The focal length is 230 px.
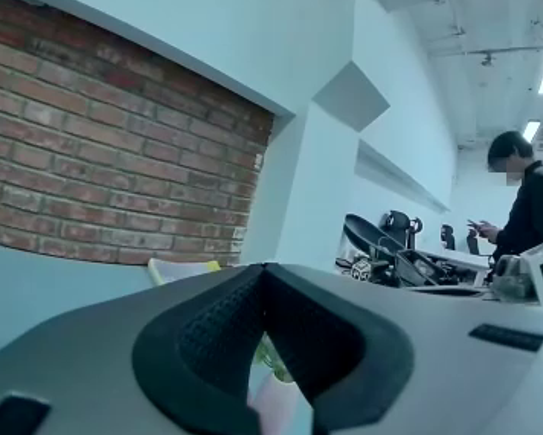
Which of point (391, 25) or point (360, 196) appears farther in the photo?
point (360, 196)

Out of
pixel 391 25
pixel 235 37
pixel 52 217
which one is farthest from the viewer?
pixel 391 25

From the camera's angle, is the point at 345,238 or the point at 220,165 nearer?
the point at 220,165

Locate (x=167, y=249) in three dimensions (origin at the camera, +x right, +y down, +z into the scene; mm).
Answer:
(-354, 122, 769)

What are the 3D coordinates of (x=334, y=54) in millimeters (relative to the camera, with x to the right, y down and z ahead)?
(249, -593, 699)

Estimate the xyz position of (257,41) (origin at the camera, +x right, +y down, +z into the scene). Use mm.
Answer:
(-45, -580, 619)

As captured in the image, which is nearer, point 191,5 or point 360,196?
point 191,5

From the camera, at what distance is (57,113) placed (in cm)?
43.0

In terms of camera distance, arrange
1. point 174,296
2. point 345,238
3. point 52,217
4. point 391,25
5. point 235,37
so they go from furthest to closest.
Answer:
point 345,238 → point 391,25 → point 235,37 → point 52,217 → point 174,296

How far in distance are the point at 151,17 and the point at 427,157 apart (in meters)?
2.755

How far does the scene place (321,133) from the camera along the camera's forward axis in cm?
86.7

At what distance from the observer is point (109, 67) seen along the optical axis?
472mm

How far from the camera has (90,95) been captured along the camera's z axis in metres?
0.471

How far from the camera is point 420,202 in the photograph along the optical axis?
9.248ft

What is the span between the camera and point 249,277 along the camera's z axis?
0.109 meters

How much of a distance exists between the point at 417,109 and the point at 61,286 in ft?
8.458

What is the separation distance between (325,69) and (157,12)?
0.611 metres

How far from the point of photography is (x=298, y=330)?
0.097m

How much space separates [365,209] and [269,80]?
1283 mm

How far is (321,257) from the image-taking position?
3.432 feet

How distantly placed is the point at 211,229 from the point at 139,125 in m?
0.451

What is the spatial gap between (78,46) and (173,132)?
389 mm

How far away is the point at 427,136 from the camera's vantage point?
2.152 meters
